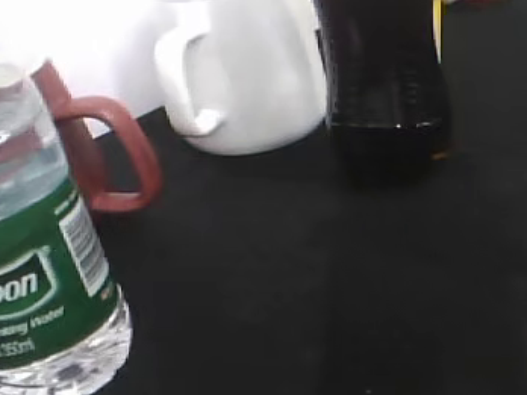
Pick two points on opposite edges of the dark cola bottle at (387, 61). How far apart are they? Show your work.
True span ≈ 5.4 cm
Endpoints: (324, 65), (439, 58)
Span in the image = √((439 - 324)² + (65 - 58)²) = 115 px
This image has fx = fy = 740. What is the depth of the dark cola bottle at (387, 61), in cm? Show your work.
Depth = focal length × true span / span in the image = 740 × 5.4 / 115 = 34.7 cm
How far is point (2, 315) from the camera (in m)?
0.241
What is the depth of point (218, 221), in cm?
35.8
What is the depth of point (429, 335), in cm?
26.5
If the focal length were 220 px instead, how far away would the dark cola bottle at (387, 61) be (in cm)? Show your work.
Depth = focal length × true span / span in the image = 220 × 5.4 / 115 = 10.3 cm
